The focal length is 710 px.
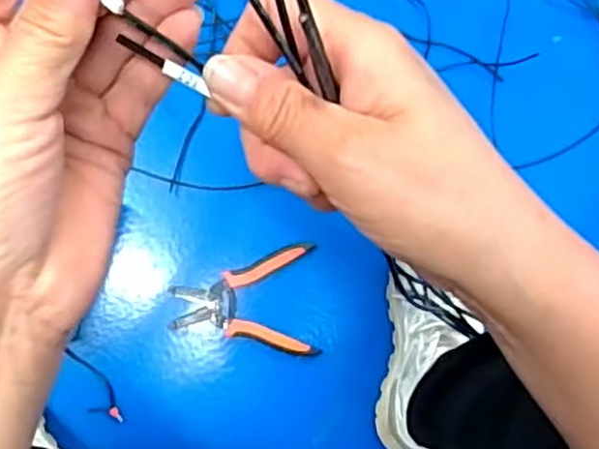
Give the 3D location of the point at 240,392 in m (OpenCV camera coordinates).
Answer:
(-0.062, 0.177, 0.754)

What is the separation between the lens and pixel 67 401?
28.71 inches

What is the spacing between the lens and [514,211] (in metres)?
0.229

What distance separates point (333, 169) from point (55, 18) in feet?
0.316

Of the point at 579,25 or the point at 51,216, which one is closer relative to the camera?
the point at 51,216

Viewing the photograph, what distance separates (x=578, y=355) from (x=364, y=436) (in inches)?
21.87

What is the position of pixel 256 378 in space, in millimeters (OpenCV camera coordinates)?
(-45, 163, 756)

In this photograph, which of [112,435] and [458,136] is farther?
[112,435]

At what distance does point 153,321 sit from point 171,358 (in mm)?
43

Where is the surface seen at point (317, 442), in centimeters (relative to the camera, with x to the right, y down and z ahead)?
(2.0, 23.2, 75.6)

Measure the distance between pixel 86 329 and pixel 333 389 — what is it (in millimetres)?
264

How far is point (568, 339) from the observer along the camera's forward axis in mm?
233

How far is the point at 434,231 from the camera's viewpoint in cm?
22.3

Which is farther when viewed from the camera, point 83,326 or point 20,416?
point 83,326

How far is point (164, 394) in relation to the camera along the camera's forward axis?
74.5cm

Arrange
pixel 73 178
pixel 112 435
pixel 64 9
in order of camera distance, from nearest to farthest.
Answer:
pixel 64 9 < pixel 73 178 < pixel 112 435

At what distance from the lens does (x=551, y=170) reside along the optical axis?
2.541 ft

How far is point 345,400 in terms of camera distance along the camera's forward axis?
759 millimetres

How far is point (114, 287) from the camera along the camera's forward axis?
75.1cm

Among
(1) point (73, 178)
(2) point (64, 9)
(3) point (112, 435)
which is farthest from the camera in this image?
(3) point (112, 435)

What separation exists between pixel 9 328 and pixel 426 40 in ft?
2.097

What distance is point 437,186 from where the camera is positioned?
0.726ft

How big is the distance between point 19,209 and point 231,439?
1.910 ft
